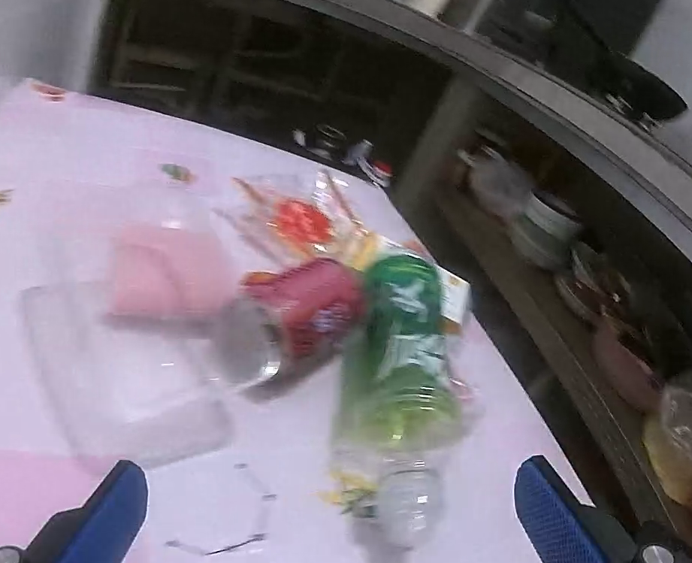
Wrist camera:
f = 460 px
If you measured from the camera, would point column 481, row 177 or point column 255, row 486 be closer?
point column 255, row 486
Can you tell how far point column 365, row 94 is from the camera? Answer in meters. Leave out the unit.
1.593
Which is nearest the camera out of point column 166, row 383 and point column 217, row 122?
point column 166, row 383
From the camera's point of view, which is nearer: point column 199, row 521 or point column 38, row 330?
point column 199, row 521
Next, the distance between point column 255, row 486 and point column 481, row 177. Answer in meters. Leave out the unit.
1.111
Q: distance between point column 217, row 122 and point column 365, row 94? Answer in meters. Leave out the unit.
0.532
